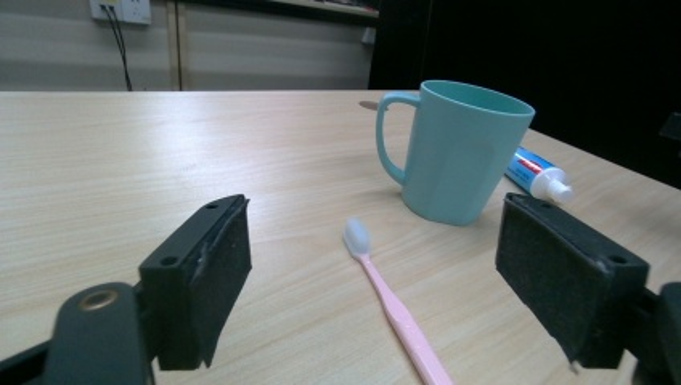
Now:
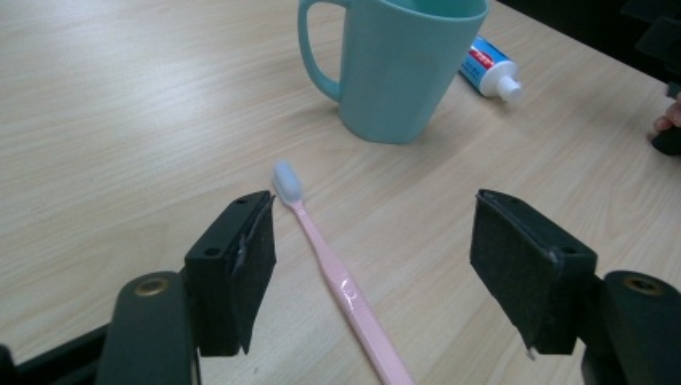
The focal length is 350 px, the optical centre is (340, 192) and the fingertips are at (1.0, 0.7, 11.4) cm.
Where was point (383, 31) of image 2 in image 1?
[447, 121]
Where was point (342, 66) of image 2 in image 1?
[409, 154]
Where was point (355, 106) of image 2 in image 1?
[418, 187]
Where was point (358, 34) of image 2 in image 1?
[427, 124]
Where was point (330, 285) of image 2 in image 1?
[393, 325]
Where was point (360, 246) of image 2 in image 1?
[423, 299]
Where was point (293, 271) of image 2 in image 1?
[355, 312]
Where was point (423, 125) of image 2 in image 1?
[478, 212]
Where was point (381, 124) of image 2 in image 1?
[441, 203]
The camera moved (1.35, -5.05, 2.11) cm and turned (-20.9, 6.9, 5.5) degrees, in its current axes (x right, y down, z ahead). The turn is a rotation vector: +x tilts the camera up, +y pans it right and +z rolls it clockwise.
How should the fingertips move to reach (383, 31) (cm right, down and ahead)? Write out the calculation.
Match in image 1: (447, 121)
Lens distortion: small
Corrected for the turn = (447, 121) rotated by (20.9, -6.9, -5.5) degrees = (401, -35)
Disparity in y = -35 − 31 = -66 px
Pixels from centre = -35 − 192 = -227 px
Depth = (focal length × move down − pixels from centre × move ahead) ÷ disparity = (350 × (-5.05) − (-227) × 2.11) ÷ (-66) = (-1767.5 − (-478.97)) ÷ (-66) = -1288.53 ÷ (-66) = 19.5 cm
Right of the camera = (x − centre x) × depth ÷ focal length = (383 − 340) × 19.5 ÷ 350 = 2.4 cm
Down from the camera = (y − centre y) × depth ÷ focal length = (31 − 192) × 19.5 ÷ 350 = -9.0 cm
From the fingertips = (right, down, depth) − fingertips = (2.4, -9.0, 19.5) − (1.0, 0.7, 11.4) = (1.4, -9.7, 8.1) cm
Would closing now pinch that exact spot? no
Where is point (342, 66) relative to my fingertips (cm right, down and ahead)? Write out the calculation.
Match in image 1: (409, 154)
Lens distortion: small
Corrected for the turn = (409, 154) rotated by (20.9, -6.9, -5.5) degrees = (360, 10)
Disparity in y = 10 − 66 = -56 px
Pixels from centre = 10 − 192 = -182 px
Depth = (focal length × move down − pixels from centre × move ahead) ÷ disparity = (350 × (-5.05) − (-182) × 2.11) ÷ (-56) = (-1767.5 − (-384.02)) ÷ (-56) = -1383.48 ÷ (-56) = 24.7 cm
Right of the camera = (x − centre x) × depth ÷ focal length = (342 − 340) × 24.7 ÷ 350 = 0.1 cm
Down from the camera = (y − centre y) × depth ÷ focal length = (66 − 192) × 24.7 ÷ 350 = -8.9 cm
From the fingertips = (right, down, depth) − fingertips = (0.1, -8.9, 24.7) − (1.0, 0.7, 11.4) = (-0.9, -9.6, 13.3) cm
Would closing now pinch that exact spot? no
